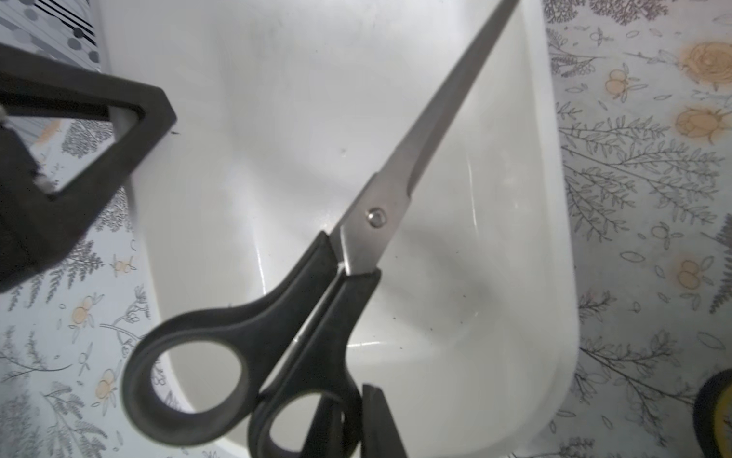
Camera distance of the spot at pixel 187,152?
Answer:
6.2in
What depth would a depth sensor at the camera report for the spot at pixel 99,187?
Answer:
4.2in
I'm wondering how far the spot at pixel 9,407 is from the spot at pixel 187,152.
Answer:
9.5in
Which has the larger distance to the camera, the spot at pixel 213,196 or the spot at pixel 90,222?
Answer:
the spot at pixel 213,196
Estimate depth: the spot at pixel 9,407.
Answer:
8.9in
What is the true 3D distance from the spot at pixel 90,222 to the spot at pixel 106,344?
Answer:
6.9in
